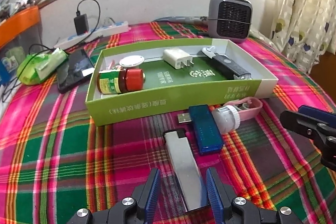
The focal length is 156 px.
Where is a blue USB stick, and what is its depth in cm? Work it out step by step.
Position in the image: (205, 129)
Opposite edges: (194, 131), (217, 126)
Size in pixels = √((217 − 194)² + (131 − 126)²) = 24 px
Real size ≈ 2.2 cm
Distance = focal length × real size ÷ size in pixels = 156 × 2.2 ÷ 24 = 14.3 cm
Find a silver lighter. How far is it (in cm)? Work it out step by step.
Position in the image: (184, 166)
Opposite edges: (174, 173), (197, 166)
Size in pixels = √((197 − 174)² + (173 − 166)²) = 24 px
Real size ≈ 2.0 cm
Distance = focal length × real size ÷ size in pixels = 156 × 2.0 ÷ 24 = 13.0 cm
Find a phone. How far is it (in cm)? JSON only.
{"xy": [75, 70], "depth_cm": 21.8}
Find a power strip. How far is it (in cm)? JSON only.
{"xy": [94, 33], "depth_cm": 34.1}
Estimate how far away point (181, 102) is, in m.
0.16
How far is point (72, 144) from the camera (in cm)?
13.8
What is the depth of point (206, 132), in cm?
14.2
